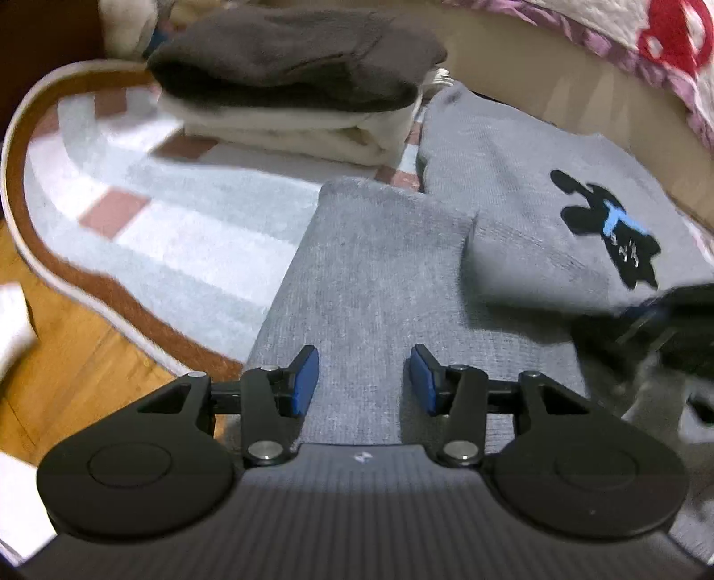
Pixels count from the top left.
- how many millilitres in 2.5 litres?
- 2500 mL
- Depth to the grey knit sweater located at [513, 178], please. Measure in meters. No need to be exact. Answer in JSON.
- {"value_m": 0.32}
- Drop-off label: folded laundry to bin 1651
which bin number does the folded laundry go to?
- It goes to bin 1651.
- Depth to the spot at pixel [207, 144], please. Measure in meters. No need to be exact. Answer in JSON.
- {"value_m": 0.32}
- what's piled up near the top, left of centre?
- It's a stack of folded fabric items, dark on top and cream below.
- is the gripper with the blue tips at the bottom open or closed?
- It's open, with a clear gap between the tips.
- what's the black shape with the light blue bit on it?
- an animal design on grey fabric
